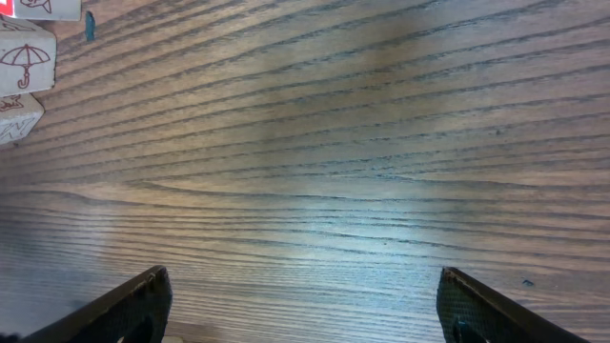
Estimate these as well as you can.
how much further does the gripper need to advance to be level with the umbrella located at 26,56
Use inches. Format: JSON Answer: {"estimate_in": 3.1}
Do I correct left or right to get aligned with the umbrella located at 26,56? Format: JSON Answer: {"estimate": "left"}
